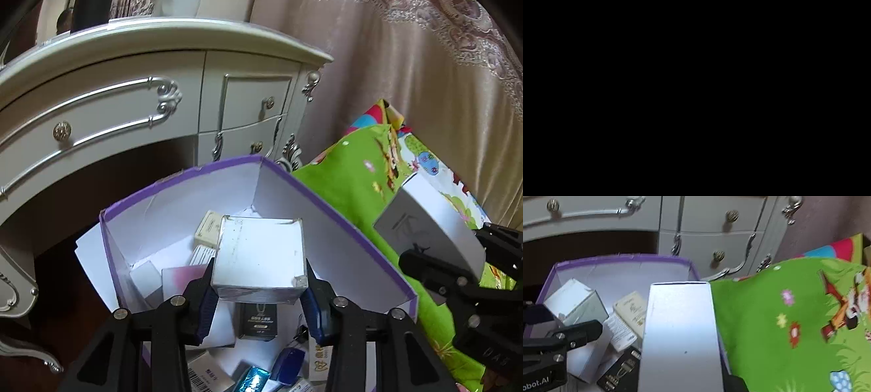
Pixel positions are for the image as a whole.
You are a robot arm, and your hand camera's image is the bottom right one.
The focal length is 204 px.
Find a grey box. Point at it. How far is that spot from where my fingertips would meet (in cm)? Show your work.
Where the fingertips would meet: pixel (683, 362), depth ≈ 12.9 cm
Grey box: pixel (681, 351), depth ≈ 9.0 cm
Forward = object depth - fingertip depth = 9.0 - 12.9 = -3.9 cm
Right of the fingertips ≈ -0.1 cm
Down from the fingertips ≈ -1.6 cm
Distance = √(forward² + right² + down²) = √((-3.9)² + (-0.1)² + (-1.6)²) = 4.2 cm
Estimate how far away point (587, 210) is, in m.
0.346
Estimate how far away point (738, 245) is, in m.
0.480
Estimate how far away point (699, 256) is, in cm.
46.9
